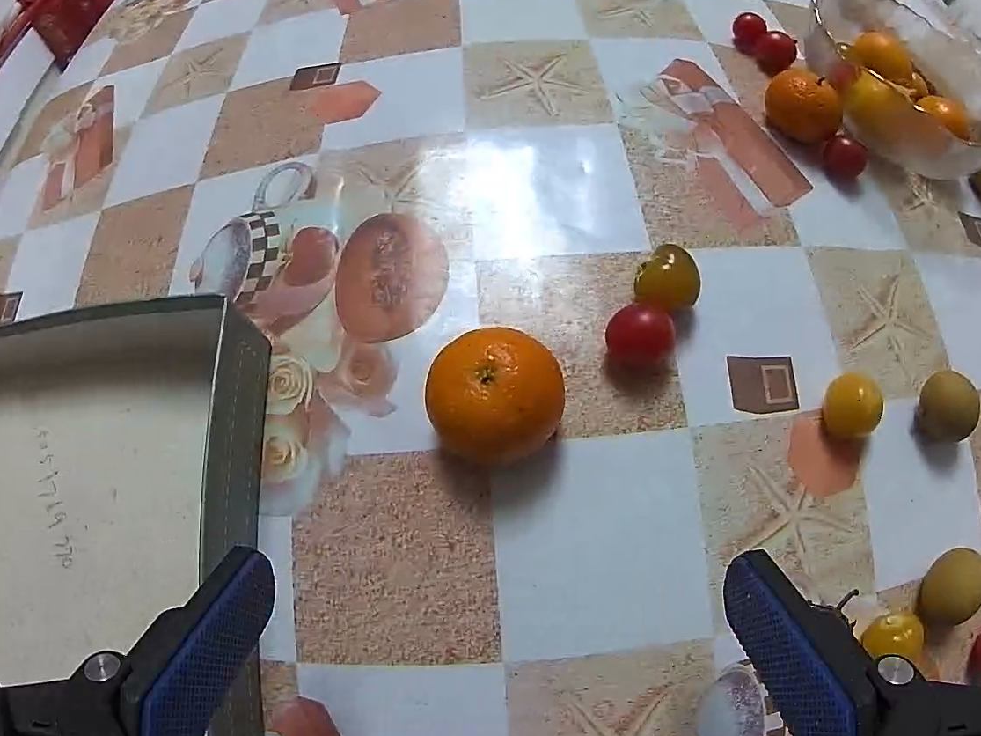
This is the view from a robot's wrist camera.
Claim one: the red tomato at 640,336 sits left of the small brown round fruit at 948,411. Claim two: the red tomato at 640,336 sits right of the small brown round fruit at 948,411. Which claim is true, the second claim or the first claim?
The first claim
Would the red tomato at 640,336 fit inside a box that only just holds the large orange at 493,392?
Yes
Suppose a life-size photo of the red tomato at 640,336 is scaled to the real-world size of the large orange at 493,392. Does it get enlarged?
Yes
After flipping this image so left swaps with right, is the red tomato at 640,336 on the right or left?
Left
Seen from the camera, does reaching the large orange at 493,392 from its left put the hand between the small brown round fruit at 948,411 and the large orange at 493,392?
No
